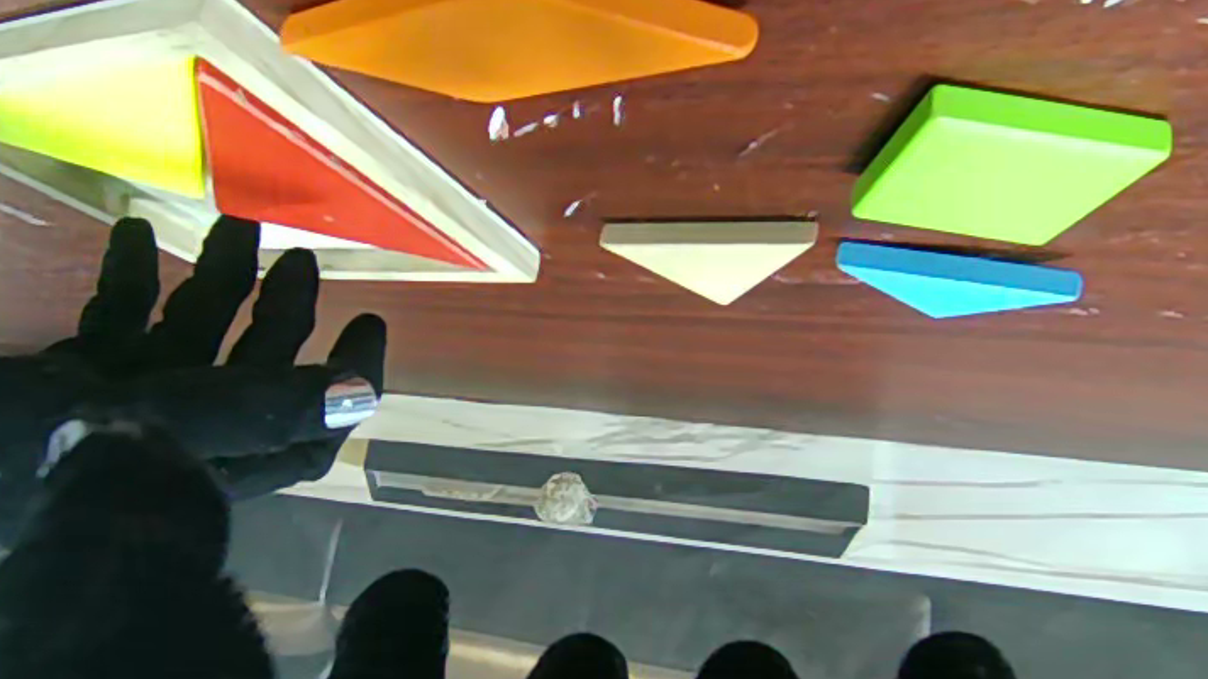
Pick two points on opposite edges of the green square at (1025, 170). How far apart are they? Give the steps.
True size ≈ 5.2 cm
Edges: (881, 147), (1129, 187)
Size in pixels = √((1129 − 881)² + (187 − 147)²) = 251 px
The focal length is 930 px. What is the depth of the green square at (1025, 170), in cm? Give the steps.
Depth = focal length × true size ÷ size in pixels = 930 × 5.2 ÷ 251 = 19.3 cm
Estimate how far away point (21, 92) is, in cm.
23.9
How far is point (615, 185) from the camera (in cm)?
26.1
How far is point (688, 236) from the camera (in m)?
0.275
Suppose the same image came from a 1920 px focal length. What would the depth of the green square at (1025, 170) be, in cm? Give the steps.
Depth = focal length × true size ÷ size in pixels = 1920 × 5.2 ÷ 251 = 39.8 cm
